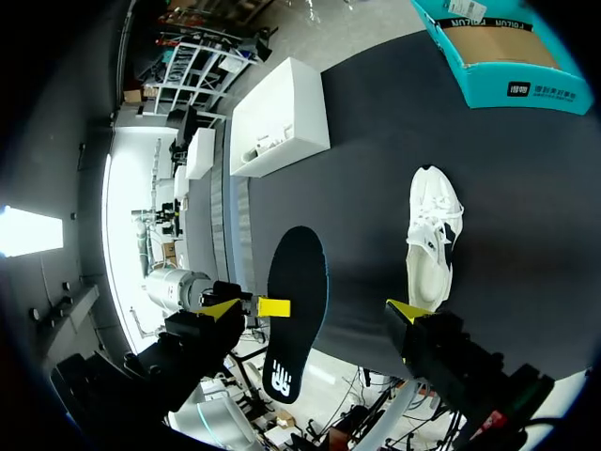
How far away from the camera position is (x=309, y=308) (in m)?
0.222

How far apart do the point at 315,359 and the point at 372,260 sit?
1.876 m

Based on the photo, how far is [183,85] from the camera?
229.3 centimetres

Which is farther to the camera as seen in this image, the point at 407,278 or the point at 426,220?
the point at 407,278

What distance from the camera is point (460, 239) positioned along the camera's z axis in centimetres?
32.4

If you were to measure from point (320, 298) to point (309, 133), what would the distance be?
41.3cm

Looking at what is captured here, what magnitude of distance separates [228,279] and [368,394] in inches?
64.84

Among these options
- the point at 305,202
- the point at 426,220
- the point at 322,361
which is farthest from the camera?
the point at 322,361

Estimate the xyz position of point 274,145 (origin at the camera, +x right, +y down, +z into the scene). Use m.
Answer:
(-0.122, -0.264, 0.557)

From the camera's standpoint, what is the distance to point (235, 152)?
0.670 metres

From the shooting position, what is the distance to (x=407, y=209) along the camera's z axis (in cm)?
40.3

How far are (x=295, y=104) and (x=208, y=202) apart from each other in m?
1.156

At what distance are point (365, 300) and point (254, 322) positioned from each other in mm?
1707

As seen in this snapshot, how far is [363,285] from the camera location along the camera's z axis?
49.4 cm

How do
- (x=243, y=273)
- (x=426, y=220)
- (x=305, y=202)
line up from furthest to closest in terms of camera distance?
(x=243, y=273), (x=305, y=202), (x=426, y=220)

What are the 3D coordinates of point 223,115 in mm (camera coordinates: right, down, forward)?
(-1788, -2268, 3067)

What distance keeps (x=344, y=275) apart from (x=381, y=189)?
25.4cm

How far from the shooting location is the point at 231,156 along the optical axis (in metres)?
0.671

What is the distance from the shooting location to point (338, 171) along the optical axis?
1.711 ft

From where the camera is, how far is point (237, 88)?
2714mm

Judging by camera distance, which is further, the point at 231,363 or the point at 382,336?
the point at 231,363

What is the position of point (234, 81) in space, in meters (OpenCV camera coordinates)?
(-1.594, -2.977, 2.836)

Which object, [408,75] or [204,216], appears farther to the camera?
[204,216]
